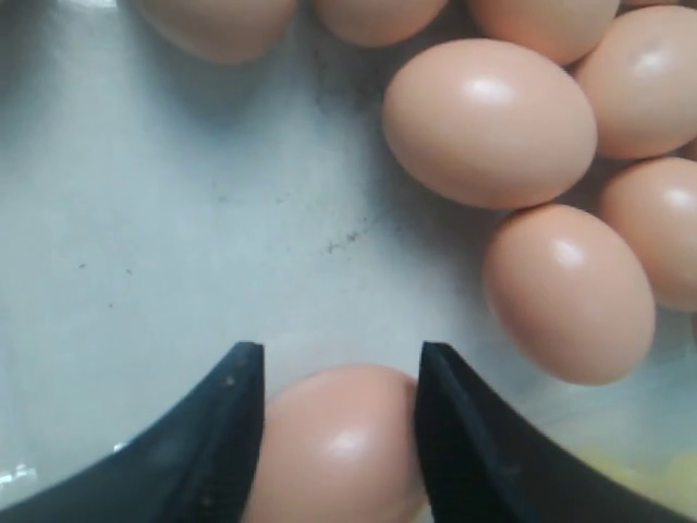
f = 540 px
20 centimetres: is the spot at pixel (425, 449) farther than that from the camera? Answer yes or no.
no
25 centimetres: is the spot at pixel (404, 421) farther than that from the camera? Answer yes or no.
no
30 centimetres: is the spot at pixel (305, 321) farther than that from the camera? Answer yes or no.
no
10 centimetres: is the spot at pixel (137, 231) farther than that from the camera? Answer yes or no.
yes
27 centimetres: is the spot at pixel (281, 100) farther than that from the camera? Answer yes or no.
no
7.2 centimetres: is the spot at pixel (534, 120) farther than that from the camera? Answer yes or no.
yes
